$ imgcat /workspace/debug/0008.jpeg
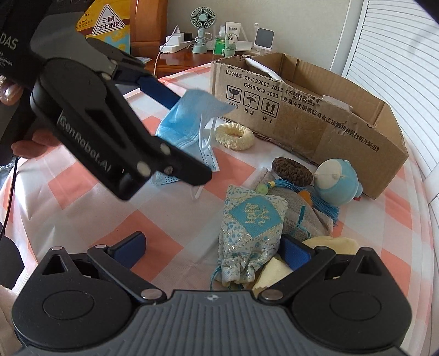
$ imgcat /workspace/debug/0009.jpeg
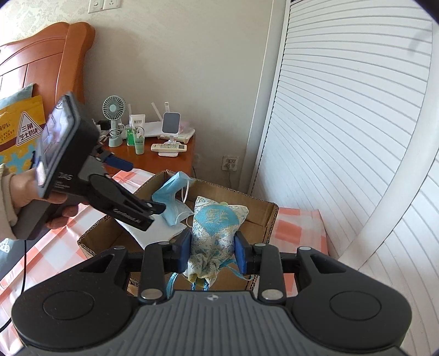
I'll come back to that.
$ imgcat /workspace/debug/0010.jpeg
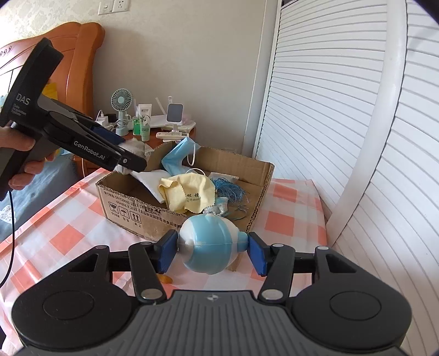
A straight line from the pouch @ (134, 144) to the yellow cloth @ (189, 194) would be 15.2 cm long.
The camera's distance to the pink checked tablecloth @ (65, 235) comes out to 28.5 cm.
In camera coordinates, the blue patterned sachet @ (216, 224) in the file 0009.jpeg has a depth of 13.5 cm.
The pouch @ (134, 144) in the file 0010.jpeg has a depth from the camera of 24.9 cm.
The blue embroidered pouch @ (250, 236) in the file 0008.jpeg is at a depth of 12.8 cm.
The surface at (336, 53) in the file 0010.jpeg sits 36.7 cm from the camera.
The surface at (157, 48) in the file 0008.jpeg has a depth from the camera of 66.1 cm.
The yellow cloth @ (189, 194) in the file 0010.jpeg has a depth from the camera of 37.2 cm.
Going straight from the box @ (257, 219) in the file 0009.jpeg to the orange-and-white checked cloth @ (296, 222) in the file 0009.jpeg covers 10.4 cm.
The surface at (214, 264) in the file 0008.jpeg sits 14.0 cm from the camera.
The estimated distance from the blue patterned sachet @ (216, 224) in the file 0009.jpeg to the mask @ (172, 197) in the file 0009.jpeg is 30.7 cm.
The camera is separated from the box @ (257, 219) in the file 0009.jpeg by 40.1 cm.
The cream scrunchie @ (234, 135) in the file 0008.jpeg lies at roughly 24.0 cm from the camera.
